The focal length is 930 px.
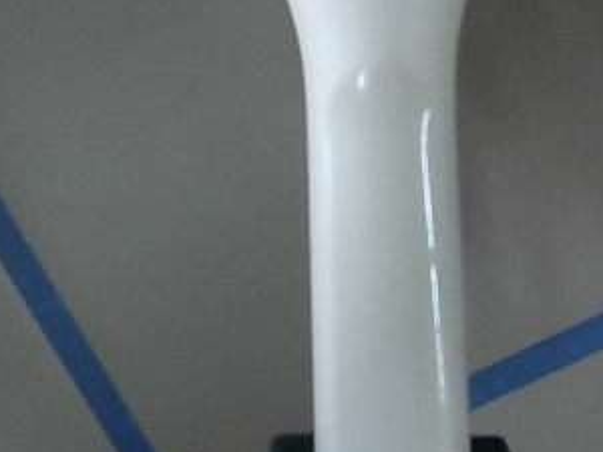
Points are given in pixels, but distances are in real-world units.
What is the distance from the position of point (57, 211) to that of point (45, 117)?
2.6 centimetres

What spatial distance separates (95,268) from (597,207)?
0.14 metres

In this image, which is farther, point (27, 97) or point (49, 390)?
point (49, 390)

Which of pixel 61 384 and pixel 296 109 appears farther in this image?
pixel 61 384

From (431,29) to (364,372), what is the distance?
2.03 inches

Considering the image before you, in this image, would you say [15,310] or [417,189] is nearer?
[417,189]

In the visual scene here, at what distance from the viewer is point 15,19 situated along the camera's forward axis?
0.808ft

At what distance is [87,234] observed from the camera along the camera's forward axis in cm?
26.0

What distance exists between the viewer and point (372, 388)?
137mm

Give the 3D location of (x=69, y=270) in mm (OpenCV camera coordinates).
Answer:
(-65, 12, 263)

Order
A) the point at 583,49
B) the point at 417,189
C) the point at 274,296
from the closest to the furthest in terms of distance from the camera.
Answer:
the point at 417,189, the point at 583,49, the point at 274,296

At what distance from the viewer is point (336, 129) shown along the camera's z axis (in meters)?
0.14

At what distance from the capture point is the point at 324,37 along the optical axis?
0.459 feet

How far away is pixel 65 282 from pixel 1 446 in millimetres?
54

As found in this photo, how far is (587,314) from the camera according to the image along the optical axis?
25.8 centimetres

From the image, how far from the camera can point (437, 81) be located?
5.46 inches

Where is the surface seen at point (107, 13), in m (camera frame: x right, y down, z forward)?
(-0.051, -0.056, 0.244)

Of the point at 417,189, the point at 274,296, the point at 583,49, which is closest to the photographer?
the point at 417,189

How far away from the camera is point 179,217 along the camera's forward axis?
257 millimetres

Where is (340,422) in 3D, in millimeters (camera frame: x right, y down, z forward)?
(6, 29, 138)

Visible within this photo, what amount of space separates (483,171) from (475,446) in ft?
0.36

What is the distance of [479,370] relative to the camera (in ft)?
0.86
